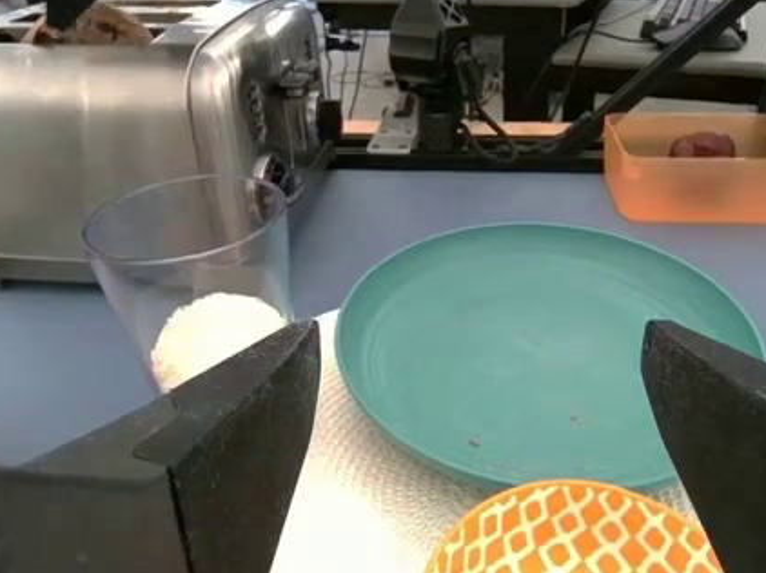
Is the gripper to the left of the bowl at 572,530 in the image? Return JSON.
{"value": true}
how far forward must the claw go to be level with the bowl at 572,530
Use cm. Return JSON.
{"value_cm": 8.1}
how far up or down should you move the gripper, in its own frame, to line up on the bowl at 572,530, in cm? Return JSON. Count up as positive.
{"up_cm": -12.4}
